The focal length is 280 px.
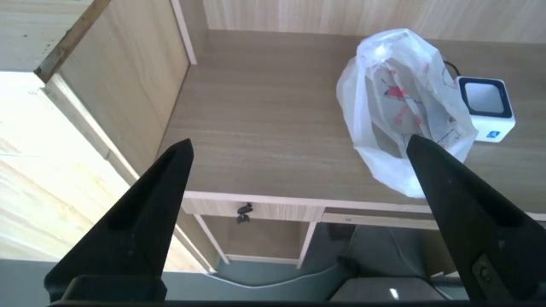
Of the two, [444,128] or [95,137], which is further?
[444,128]

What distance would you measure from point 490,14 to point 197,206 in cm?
76.5

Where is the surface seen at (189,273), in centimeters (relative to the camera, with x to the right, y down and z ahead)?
(-29.7, 41.5, 105.4)

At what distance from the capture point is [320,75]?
63.1 centimetres

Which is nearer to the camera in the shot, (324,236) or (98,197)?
(98,197)

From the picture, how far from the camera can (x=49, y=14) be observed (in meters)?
0.31

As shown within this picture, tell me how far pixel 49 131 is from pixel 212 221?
0.51 metres

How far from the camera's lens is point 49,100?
0.934 feet

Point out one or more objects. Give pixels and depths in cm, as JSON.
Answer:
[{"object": "scanner", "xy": [485, 107], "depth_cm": 50.6}, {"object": "bag", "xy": [405, 101], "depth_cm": 57.0}]

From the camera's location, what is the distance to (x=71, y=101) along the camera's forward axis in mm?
308

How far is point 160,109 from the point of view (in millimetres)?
517

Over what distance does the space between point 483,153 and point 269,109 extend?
40.6cm

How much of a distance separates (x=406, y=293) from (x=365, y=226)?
0.871 ft

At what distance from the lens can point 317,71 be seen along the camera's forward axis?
2.095 feet

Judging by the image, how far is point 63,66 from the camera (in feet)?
0.94

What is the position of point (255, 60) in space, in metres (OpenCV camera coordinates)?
(-0.035, -0.231, 0.658)

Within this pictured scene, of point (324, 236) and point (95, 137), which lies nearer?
point (95, 137)

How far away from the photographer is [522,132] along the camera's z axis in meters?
0.55
